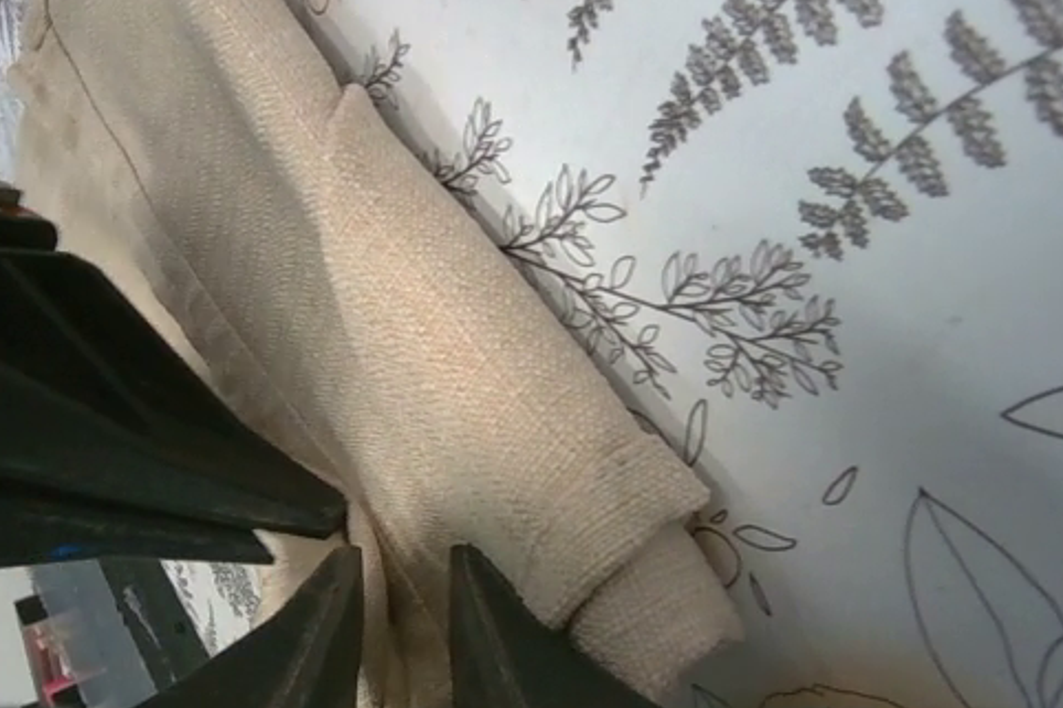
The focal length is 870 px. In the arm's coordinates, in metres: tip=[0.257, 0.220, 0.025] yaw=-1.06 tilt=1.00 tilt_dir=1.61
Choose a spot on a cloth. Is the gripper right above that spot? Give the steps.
Cloth: at (199, 157)
Where the gripper would land: (416, 562)
Gap right in the picture ≈ -0.081 m
Gap up in the picture ≈ 0.058 m
Picture right, in the arm's axes = (cos(yaw), sin(yaw)) = (cos(-1.06), sin(-1.06)) = (0.489, -0.872)
Picture up, in the arm's axes = (-sin(yaw), cos(yaw)) = (0.872, 0.489)
Move = gap right × picture right + gap up × picture up = -0.081 × (0.489, -0.872) + 0.058 × (0.872, 0.489) = (0.011, 0.099) m
New position = tip + move = (0.257, 0.220) + (0.011, 0.099) = (0.268, 0.319) m
Length of the move = √(0.011² + 0.099²) = 0.100 m
Lined up (within 0.02 m)? 0.100 ≥ 0.02, so no
